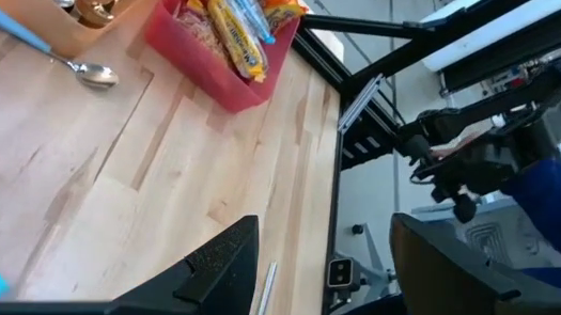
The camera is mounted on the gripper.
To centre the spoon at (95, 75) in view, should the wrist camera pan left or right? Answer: Left.
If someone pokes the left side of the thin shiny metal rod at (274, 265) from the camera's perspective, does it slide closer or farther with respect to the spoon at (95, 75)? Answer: Farther.
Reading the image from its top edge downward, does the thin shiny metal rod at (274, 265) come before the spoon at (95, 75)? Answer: No.
